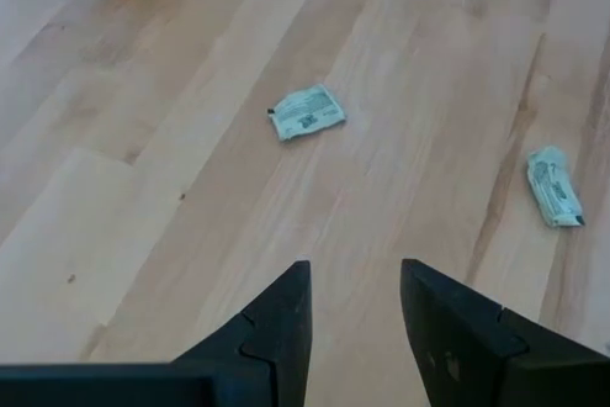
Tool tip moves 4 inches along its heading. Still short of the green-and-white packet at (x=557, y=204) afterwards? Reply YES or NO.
YES
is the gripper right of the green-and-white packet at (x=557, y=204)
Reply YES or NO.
NO
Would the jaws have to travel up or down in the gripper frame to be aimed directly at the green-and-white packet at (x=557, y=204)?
down
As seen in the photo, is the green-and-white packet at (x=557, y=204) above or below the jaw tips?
above
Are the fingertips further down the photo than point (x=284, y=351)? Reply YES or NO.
NO
